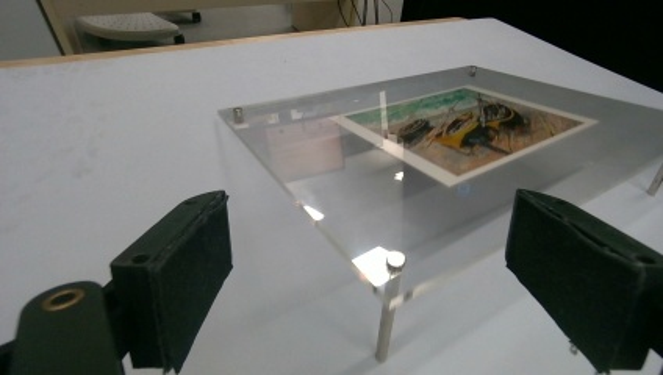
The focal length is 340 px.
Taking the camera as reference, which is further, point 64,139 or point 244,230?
point 64,139

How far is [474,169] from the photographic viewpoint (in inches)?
8.39

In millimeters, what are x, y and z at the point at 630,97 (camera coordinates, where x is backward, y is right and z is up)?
(-447, 397, 120)

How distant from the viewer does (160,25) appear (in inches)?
63.72

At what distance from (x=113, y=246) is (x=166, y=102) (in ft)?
0.542

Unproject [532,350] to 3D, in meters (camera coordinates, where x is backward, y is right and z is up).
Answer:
(-0.186, 0.111, -0.090)

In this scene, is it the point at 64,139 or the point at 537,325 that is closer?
the point at 537,325

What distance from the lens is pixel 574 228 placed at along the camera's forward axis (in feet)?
0.241

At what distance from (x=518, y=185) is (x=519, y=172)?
0.044ft

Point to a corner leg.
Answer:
(385, 311)

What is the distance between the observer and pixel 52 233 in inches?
8.13

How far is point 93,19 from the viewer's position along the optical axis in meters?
1.556

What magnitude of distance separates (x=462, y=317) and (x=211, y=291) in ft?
0.532

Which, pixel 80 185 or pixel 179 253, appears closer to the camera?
pixel 179 253

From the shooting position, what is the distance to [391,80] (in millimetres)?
399

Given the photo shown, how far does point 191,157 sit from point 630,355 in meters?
0.271

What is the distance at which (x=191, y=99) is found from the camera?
12.88 inches

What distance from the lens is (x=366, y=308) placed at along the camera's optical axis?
7.65 inches
